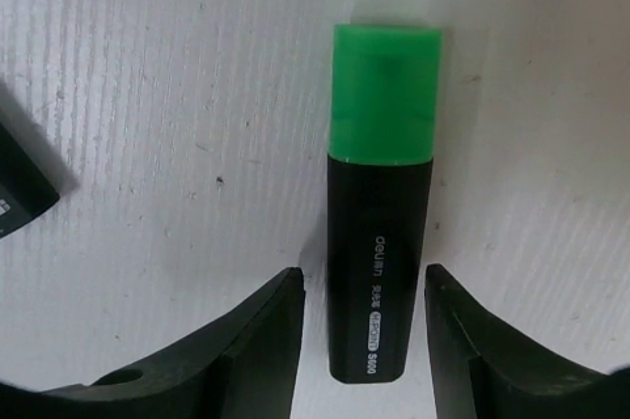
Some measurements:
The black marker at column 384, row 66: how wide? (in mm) Around 25 millimetres.
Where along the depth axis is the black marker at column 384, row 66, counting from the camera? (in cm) Around 12.0 centimetres.
